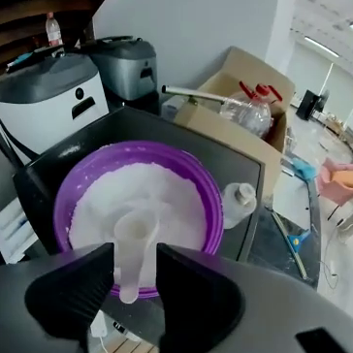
<question>Which one is more distant from the lens: the surface at [194, 52] or the round purple plastic bowl @ [211, 216]? Answer in a sentence.</question>
<answer>It would be the surface at [194, 52].</answer>
<question>Distance of the surface at [100, 217] from the lens? Measure in m. Tell me briefly.</question>
<answer>Roughly 0.149 m from the viewpoint.</answer>
<question>From the camera, how far is the surface at [88, 84]? Measure in m. Answer in a sentence.</question>
<answer>The depth is 0.512 m.</answer>
<question>Give me the range from the camera to the surface at [250, 233]. Measure in m. Answer in a sentence.</question>
<answer>The camera is 0.310 m from the surface at [250, 233].</answer>
